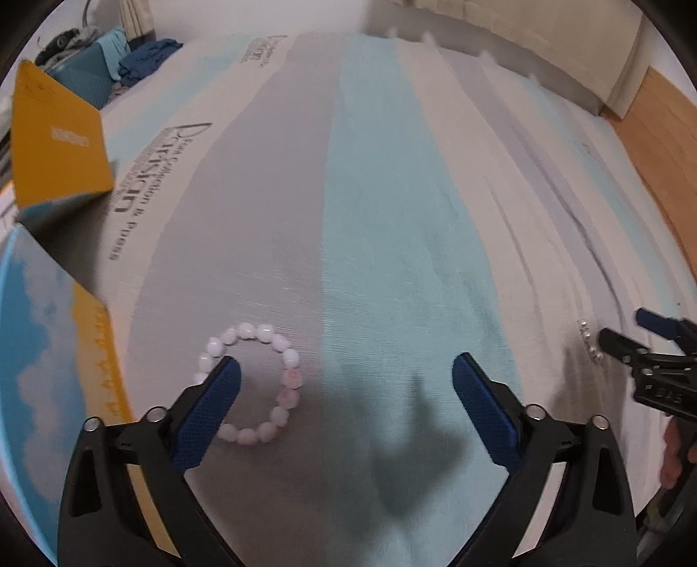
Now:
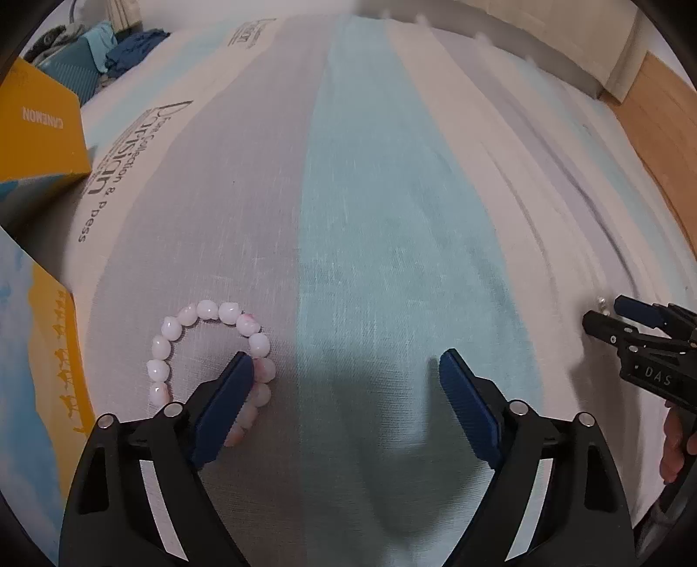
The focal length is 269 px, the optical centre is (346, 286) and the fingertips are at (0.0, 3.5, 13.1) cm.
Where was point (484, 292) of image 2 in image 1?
[477, 321]
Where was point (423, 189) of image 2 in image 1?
[428, 225]
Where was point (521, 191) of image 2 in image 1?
[516, 224]
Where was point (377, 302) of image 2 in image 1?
[388, 327]
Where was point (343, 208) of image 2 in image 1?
[359, 243]
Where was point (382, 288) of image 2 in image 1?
[392, 316]
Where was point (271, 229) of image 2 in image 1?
[298, 262]
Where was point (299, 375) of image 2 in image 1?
[323, 383]
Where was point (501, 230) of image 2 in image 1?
[495, 264]
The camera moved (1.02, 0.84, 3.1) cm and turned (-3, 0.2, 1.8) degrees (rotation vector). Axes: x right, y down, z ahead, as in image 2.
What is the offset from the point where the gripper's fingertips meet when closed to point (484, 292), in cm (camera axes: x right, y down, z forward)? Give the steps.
In image 1: (477, 321)
Lens distortion: too large to triangulate
Estimated depth ~ 14.9 cm
Right of the camera ~ 8.5 cm
Down from the camera ~ 0.4 cm
From the fingertips = (right, down, depth) - fingertips = (8.5, 0.4, 14.9) - (0.0, 3.5, 13.1) = (8.5, -3.1, 1.8) cm
Would the fingertips close on that exact spot? no
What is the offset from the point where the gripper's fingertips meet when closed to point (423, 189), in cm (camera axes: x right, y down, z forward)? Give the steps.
In image 1: (428, 225)
Lens distortion: too large to triangulate
Estimated depth ~ 18.8 cm
Right of the camera ~ 5.8 cm
Down from the camera ~ -7.4 cm
From the fingertips = (right, down, depth) - fingertips = (5.8, -7.4, 18.8) - (0.0, 3.5, 13.1) = (5.8, -10.9, 5.7) cm
Would the fingertips close on that exact spot? no
